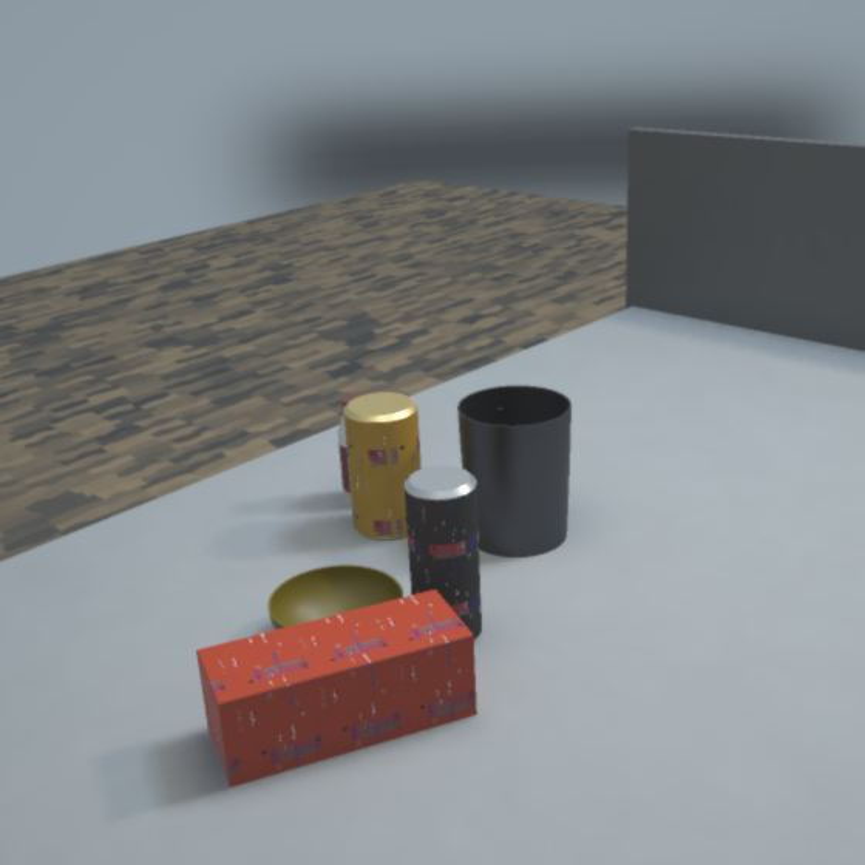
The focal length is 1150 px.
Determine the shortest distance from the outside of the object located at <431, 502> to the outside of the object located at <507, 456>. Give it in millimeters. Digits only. 99
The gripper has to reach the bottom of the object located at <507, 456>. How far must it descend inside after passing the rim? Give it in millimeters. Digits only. 120
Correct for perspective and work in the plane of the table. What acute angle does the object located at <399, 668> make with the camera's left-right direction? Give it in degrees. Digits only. 22
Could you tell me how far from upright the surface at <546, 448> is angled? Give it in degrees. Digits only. 2
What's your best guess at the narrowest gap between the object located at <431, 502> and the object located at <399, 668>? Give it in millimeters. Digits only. 16
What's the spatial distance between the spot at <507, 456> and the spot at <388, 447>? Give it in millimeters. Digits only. 110
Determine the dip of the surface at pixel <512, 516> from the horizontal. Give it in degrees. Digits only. 88
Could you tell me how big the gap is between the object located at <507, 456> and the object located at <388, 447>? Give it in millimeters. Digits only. 39
